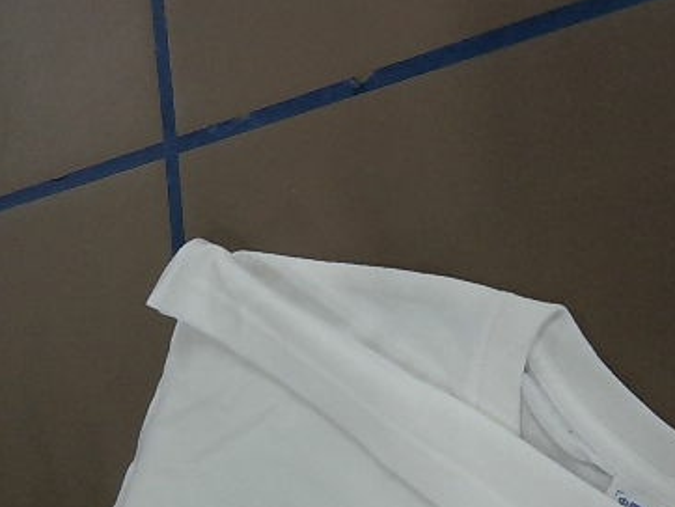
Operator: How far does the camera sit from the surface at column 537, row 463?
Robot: ~0.365 meters
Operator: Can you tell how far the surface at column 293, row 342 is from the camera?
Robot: ~0.435 meters
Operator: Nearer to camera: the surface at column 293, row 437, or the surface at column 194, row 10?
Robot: the surface at column 293, row 437
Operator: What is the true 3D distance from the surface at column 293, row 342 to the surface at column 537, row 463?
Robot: ~0.136 meters
